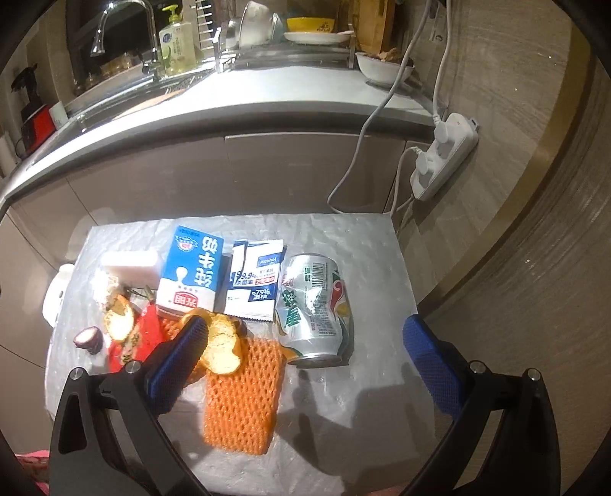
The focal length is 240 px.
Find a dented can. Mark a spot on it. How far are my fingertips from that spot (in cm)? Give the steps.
Where the fingertips would meet: at (306, 316), depth ~ 12.9 cm
Dented can: at (314, 305), depth ~ 21.6 cm
Ahead = object depth - fingertip depth = 21.6 - 12.9 = 8.7 cm
Right of the fingertips ~ 0.8 cm
Down from the fingertips ~ 1.4 cm
Distance = sqrt(ahead**2 + right**2 + down**2) = sqrt(8.7**2 + 0.8**2 + 1.4**2) = 8.8 cm
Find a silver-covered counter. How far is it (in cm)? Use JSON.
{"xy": [363, 419], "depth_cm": 19.5}
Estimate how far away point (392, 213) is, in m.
0.439
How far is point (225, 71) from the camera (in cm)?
45.9
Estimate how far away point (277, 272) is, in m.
0.291
